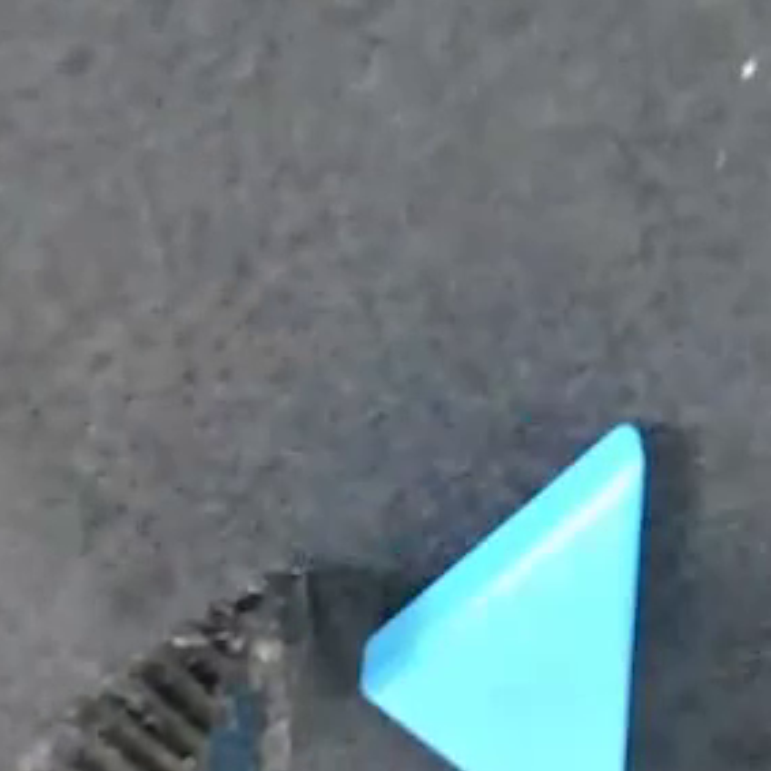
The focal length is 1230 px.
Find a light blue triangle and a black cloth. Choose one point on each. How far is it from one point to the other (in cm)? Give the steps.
Light blue triangle: pixel (527, 652), depth ≈ 11.7 cm
Black cloth: pixel (72, 143), depth ≈ 10.3 cm
Difference in the image plane ≈ 6.0 cm
Depth difference = 11.7 − 10.3 = 1.4 cm
Distance = √(difference in the image plane² + depth difference²) = √(6.0² + 1.4²) = 6.2 cm
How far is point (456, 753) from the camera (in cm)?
12.2
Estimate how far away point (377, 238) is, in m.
0.105
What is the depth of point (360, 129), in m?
0.101
